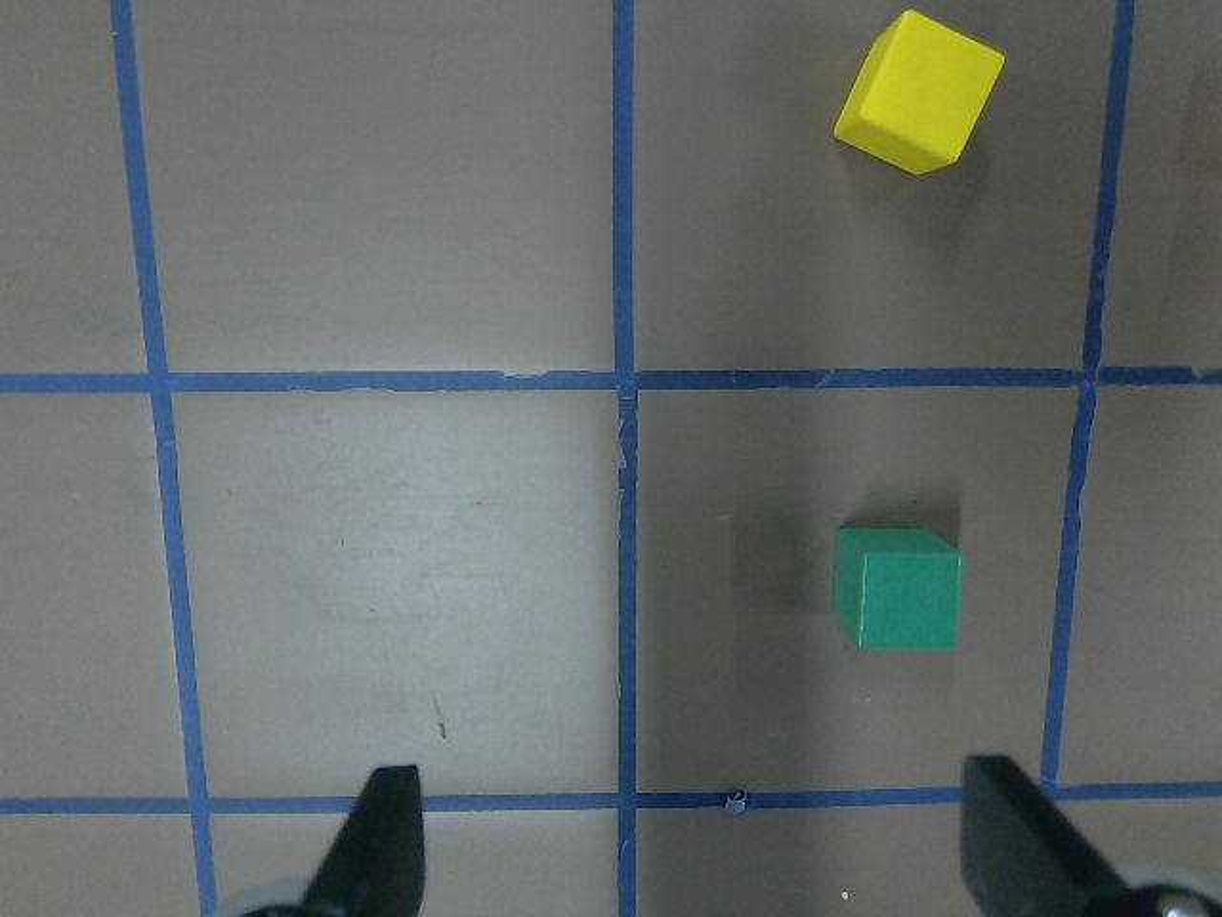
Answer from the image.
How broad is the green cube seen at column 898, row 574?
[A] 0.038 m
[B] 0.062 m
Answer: B
